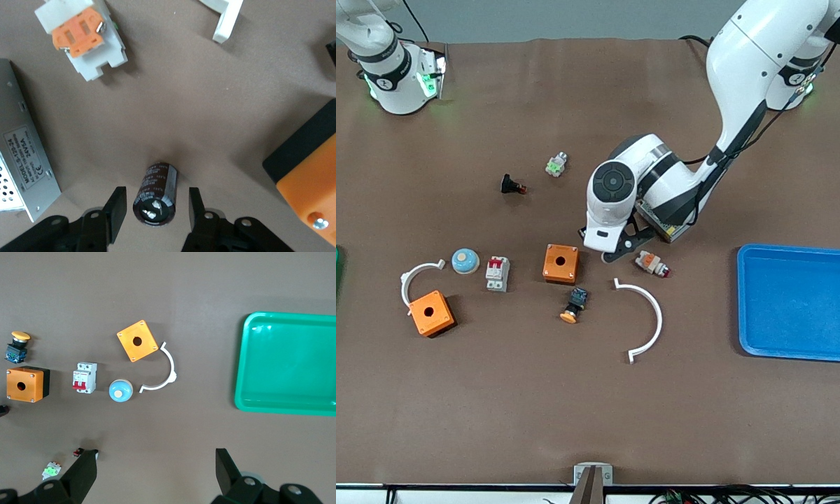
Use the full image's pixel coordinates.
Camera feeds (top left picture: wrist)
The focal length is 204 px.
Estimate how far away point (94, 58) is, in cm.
13.5
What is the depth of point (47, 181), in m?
0.182
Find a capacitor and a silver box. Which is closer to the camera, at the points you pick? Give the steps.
Capacitor: pixel (156, 193), depth ≈ 13.7 cm
Silver box: pixel (21, 157), depth ≈ 15.9 cm
Depths: 13.7 < 15.9
Closer to the camera: capacitor
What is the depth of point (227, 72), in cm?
15.2
